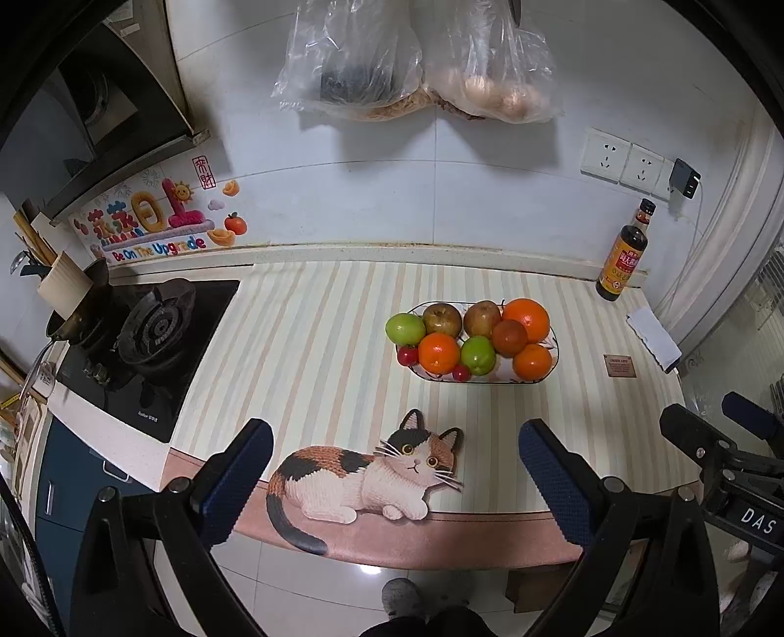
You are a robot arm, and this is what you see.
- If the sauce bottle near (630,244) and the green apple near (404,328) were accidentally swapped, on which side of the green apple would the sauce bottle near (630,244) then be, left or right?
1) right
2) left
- 2
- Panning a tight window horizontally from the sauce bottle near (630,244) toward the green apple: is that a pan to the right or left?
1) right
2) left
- 2
